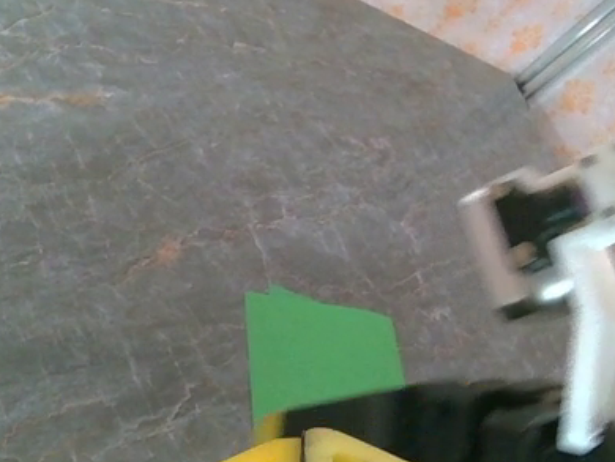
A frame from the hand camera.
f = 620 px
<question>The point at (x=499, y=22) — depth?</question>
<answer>31.3 inches.</answer>
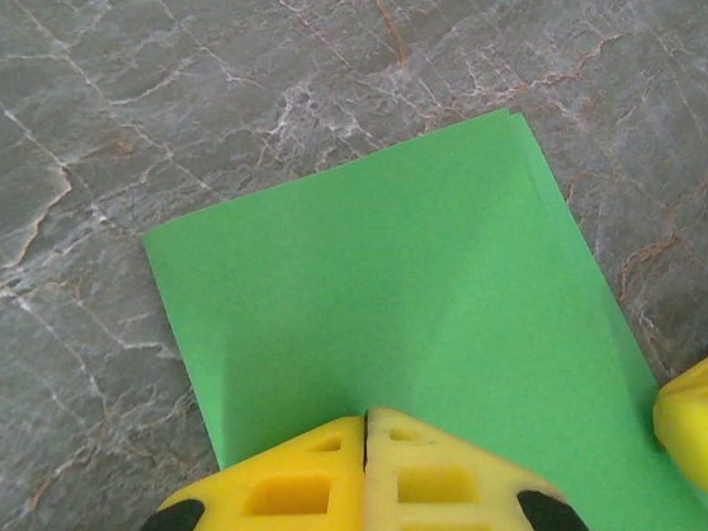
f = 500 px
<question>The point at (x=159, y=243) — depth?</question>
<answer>3.6 inches.</answer>
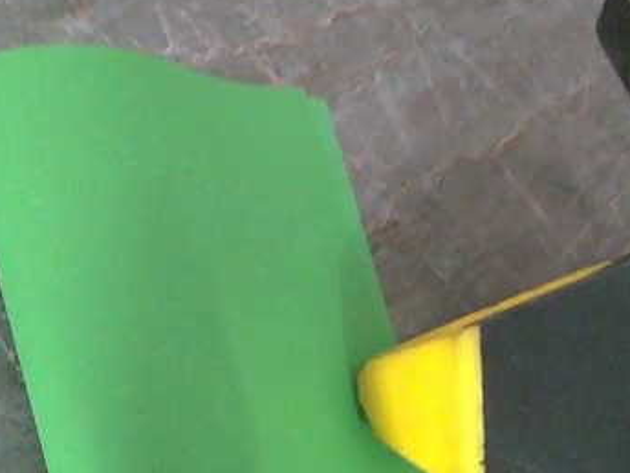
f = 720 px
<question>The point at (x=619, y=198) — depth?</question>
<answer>9.3 inches.</answer>
